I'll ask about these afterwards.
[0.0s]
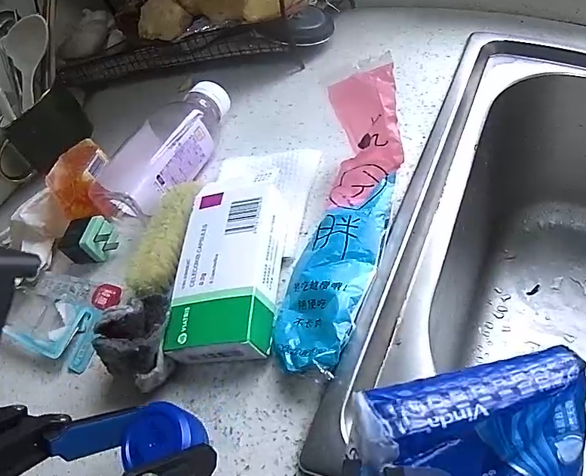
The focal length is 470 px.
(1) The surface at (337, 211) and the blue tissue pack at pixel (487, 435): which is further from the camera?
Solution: It would be the surface at (337, 211).
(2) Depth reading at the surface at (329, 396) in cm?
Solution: That's 23 cm.
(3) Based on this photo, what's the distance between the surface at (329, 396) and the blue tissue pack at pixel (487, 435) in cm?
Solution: That's roughly 12 cm.
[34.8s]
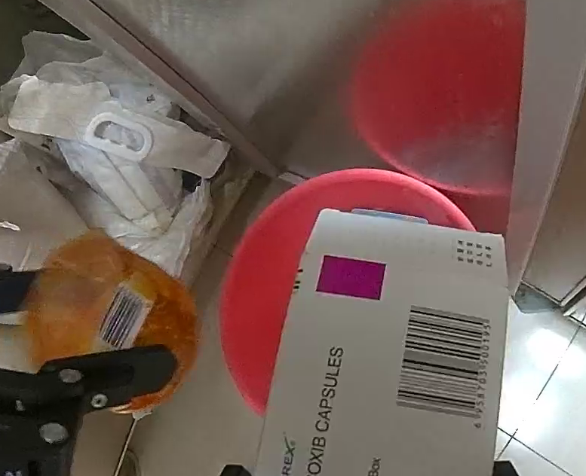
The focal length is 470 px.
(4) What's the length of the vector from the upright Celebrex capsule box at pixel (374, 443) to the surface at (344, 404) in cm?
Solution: approx 1 cm
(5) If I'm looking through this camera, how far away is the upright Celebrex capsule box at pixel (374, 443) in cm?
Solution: The depth is 9 cm.
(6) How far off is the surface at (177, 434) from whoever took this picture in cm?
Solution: About 65 cm.
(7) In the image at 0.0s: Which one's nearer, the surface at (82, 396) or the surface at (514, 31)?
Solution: Looks like the surface at (82, 396).
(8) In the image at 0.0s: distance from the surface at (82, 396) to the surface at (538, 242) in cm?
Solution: approx 48 cm
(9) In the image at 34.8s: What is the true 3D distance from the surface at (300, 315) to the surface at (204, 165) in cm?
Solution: It comes to 43 cm.
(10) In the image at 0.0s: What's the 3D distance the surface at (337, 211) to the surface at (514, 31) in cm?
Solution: 32 cm
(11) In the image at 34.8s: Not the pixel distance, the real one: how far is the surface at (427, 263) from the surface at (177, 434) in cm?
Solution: The distance is about 64 cm.
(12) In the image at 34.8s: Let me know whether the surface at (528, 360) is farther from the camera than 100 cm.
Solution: nope
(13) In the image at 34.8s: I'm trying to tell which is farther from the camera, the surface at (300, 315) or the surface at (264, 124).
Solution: The farther one is the surface at (264, 124).
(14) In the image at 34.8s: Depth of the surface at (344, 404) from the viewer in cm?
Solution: About 10 cm.
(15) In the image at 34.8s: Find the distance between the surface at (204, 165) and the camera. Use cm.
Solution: 51 cm or so.
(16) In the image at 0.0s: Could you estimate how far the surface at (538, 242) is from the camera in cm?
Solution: Depth: 47 cm.
